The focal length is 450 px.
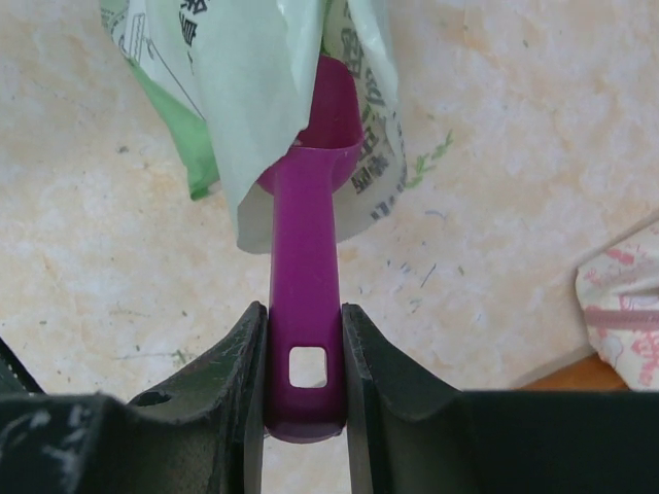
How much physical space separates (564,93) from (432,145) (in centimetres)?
12.8

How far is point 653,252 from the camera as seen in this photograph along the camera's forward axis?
15.44 inches

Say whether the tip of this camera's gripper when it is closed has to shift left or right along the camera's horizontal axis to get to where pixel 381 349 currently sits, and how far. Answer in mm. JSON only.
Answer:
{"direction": "right", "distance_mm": 18}

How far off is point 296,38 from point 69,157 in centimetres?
25.2

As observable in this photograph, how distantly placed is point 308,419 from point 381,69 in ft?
0.45

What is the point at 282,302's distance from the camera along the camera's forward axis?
0.442 feet

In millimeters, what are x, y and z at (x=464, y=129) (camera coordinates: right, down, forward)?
(115, -100, 381)

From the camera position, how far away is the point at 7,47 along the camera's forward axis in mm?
317

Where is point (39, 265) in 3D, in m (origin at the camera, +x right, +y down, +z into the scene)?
(-0.229, 0.014, 0.346)

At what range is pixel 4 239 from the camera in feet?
1.11

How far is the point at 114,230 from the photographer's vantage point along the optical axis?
0.35 meters

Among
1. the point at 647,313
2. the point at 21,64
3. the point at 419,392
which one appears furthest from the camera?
the point at 647,313

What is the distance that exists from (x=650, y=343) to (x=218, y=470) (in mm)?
396

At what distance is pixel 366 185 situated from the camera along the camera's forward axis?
22.1 cm

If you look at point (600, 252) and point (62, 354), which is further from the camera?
point (600, 252)

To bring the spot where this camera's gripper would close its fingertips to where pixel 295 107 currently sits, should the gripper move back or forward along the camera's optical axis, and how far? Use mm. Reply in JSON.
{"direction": "forward", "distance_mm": 22}

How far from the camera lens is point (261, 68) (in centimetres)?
16.9

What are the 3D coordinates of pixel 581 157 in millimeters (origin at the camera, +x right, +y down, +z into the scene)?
(227, -80, 403)

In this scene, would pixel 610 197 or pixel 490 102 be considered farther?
pixel 610 197

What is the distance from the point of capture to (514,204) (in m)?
0.40

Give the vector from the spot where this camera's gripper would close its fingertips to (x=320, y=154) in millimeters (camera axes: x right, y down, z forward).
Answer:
(2, -60, 36)

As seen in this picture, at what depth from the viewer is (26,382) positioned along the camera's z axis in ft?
1.18

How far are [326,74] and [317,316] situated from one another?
12.2cm

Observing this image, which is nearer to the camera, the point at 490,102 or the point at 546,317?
the point at 490,102

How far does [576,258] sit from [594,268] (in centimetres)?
1.8

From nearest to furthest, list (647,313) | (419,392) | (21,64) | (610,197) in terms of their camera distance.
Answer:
(419,392), (21,64), (647,313), (610,197)

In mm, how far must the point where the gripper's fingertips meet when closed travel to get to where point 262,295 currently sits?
237
